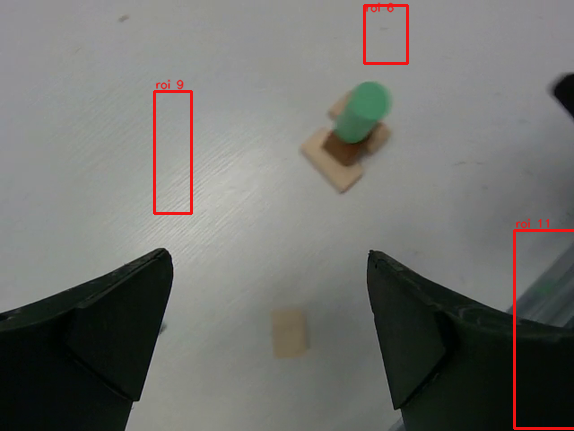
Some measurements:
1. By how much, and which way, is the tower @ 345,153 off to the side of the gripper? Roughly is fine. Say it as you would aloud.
Right six centimetres
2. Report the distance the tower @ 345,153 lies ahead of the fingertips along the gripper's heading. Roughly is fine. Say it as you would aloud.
Seventeen centimetres
